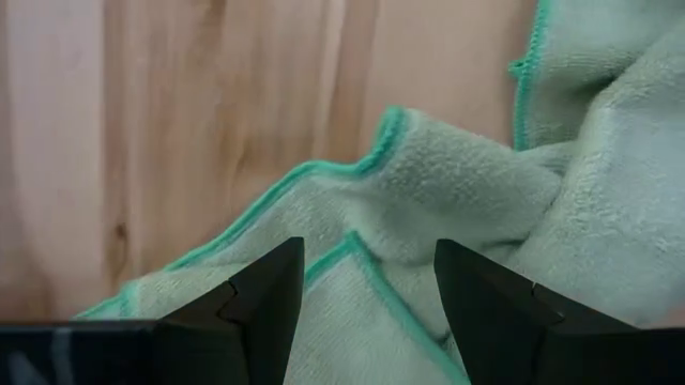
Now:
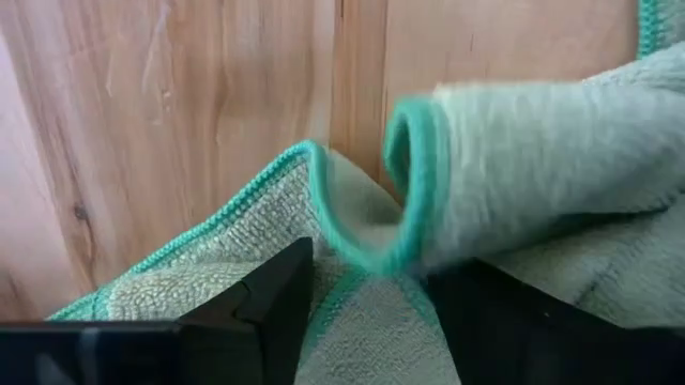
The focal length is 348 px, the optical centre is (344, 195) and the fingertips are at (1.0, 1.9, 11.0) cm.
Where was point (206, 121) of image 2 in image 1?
[231, 171]
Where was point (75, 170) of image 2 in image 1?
[127, 196]
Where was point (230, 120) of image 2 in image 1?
[248, 173]
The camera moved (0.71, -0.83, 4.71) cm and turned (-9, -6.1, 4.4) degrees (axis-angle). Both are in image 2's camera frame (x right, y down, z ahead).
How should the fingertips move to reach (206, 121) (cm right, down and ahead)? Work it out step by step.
Same point in image 1: (231, 171)
Lens distortion: small
Without the rotation = (231, 171) rotated by (9, 6.1, -4.4) degrees = (265, 124)
Shift in x = 265 - 206 = 59 px
Pixels from centre = 265 - 344 = -79 px
Depth = (focal length * move right - pixels from centre * move ahead) / shift = (348 * 0.71 - (-79) * 4.71) / 59 = (247.08 - (-372.09)) / 59 = 619.17 / 59 = 10.5 cm
Right of the camera = (x - centre x) * depth / focal length = (206 - 344) * 10.5 / 348 = -4.2 cm
Down from the camera = (y - centre y) * depth / focal length = (121 - 195) * 10.5 / 348 = -2.2 cm
From the fingertips = (right, down, depth) - fingertips = (-4.2, -2.2, 10.5) - (1.0, 1.9, 11.0) = (-5.2, -4.1, -0.5) cm
Between the fingers? no
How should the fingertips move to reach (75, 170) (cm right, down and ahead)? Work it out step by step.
Same point in image 1: (127, 196)
Lens distortion: small
Without the rotation = (127, 196) rotated by (9, 6.1, -4.4) degrees = (173, 157)
Shift in x = 173 - 75 = 98 px
Pixels from centre = 173 - 344 = -171 px
Depth = (focal length * move right - pixels from centre * move ahead) / shift = (348 * 0.71 - (-171) * 4.71) / 98 = (247.08 - (-805.41)) / 98 = 1052.49 / 98 = 10.7 cm
Right of the camera = (x - centre x) * depth / focal length = (75 - 344) * 10.7 / 348 = -8.3 cm
Down from the camera = (y - centre y) * depth / focal length = (170 - 195) * 10.7 / 348 = -0.8 cm
From the fingertips = (right, down, depth) - fingertips = (-8.3, -0.8, 10.7) - (1.0, 1.9, 11.0) = (-9.3, -2.7, -0.3) cm
Between the fingers? no
